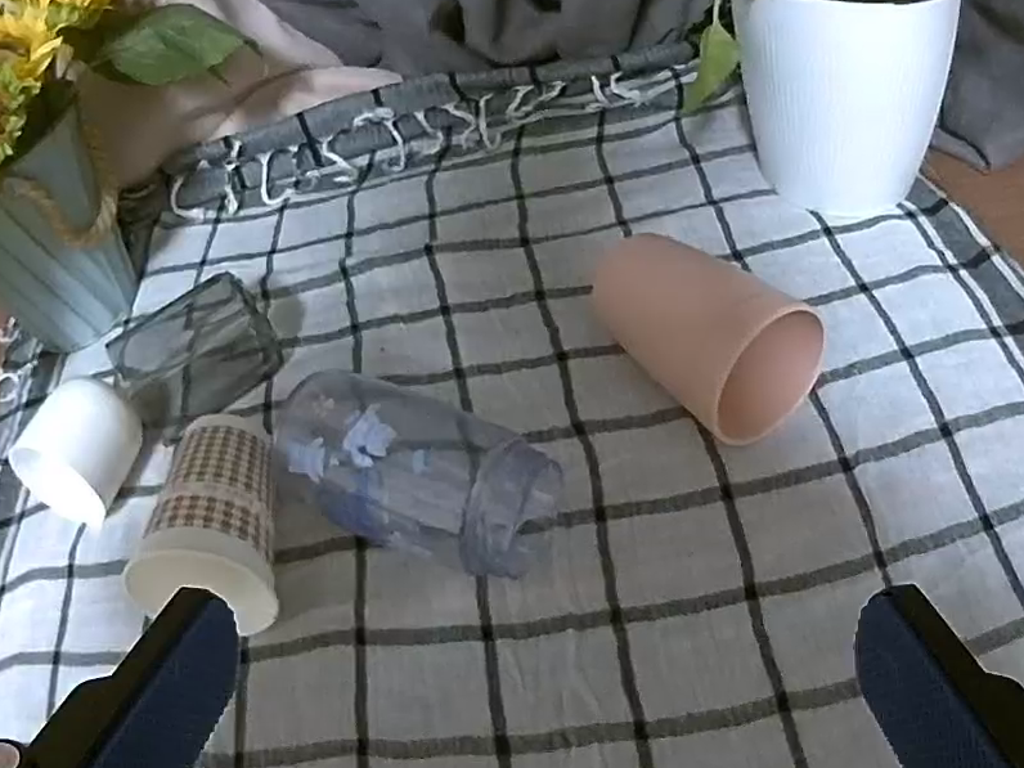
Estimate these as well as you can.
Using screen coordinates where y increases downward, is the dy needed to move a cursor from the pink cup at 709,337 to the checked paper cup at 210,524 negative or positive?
positive
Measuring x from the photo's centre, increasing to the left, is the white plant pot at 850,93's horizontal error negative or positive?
negative
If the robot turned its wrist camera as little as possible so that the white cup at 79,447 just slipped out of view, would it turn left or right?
right
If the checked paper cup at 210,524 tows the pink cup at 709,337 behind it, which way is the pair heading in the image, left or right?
left
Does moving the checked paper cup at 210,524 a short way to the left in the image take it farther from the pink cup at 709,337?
yes
